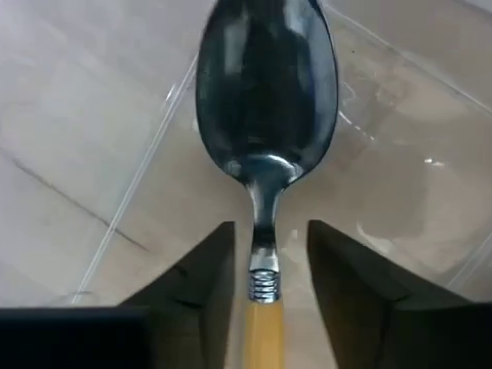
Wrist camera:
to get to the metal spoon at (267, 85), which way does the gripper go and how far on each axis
Left: 0.5 cm; up: 4.8 cm; forward: 0.0 cm.

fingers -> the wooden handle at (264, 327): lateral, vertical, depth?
Left: 0.5 cm; down: 2.9 cm; back: 0.8 cm.

